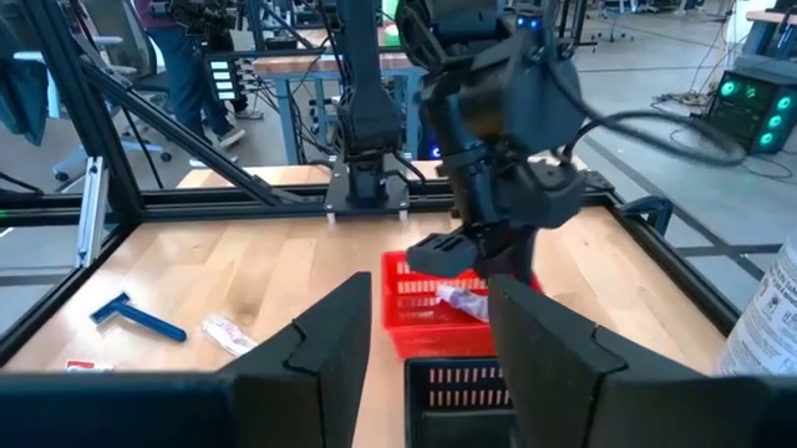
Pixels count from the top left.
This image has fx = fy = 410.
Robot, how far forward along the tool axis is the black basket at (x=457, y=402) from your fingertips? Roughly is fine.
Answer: 16 centimetres
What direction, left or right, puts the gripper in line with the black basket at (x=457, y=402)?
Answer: Right
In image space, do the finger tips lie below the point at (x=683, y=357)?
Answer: No
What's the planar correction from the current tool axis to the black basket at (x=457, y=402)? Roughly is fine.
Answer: 4 centimetres right and 20 centimetres down
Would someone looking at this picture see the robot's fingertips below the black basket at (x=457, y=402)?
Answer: No
